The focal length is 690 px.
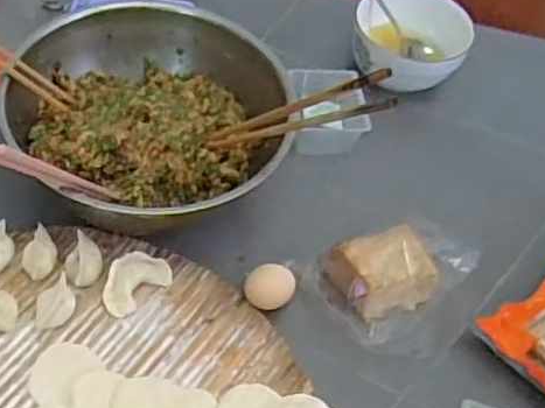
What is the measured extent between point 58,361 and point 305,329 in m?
0.22

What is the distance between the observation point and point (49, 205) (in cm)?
68.2

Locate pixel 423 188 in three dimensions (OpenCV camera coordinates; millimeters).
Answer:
(150, -12, 761)

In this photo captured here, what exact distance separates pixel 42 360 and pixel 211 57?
0.38m

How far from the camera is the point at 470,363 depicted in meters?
0.63

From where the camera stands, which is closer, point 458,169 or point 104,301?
point 104,301

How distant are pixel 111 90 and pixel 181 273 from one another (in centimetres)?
20.1

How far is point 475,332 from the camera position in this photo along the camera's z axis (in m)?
0.65

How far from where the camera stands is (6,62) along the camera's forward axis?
2.091 feet

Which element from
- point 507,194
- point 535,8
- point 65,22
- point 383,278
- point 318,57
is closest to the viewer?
point 383,278

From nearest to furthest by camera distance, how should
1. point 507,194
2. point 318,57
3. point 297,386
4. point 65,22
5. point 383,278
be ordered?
point 297,386 < point 383,278 < point 65,22 < point 507,194 < point 318,57

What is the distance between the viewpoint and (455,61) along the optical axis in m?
0.84

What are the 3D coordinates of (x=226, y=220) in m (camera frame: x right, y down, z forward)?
(-0.045, 0.017, 0.679)

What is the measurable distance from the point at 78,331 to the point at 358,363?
24.8 centimetres

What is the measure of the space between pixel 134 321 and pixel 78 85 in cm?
27.1

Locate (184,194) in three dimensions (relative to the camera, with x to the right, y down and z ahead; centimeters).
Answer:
(-8.3, -0.9, 65.3)

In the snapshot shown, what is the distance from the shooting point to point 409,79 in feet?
2.73

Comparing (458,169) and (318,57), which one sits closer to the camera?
(458,169)

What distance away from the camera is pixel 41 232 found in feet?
1.95

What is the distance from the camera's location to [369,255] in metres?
0.64

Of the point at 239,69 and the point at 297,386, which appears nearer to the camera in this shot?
the point at 297,386

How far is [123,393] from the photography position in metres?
0.53

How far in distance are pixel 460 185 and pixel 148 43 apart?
35.5 cm
